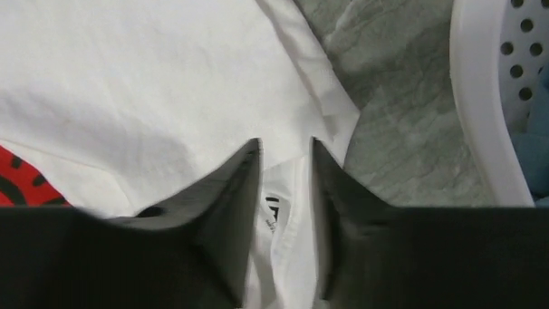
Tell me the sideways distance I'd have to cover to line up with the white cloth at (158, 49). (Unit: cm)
Left: 7.0 centimetres.
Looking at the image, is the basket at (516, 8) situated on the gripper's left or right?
Right.
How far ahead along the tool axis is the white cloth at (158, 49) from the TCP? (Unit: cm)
6.4 centimetres.
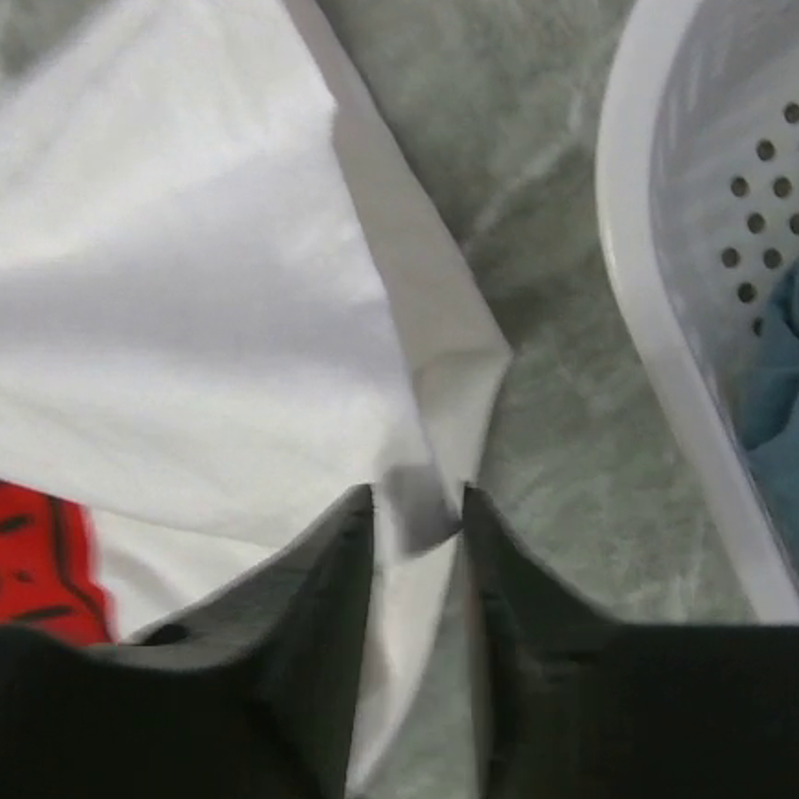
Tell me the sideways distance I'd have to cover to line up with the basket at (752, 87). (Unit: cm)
Right: 9.3 centimetres.
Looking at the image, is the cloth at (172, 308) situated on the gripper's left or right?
Left.
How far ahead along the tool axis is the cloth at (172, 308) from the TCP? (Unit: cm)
7.5 centimetres.
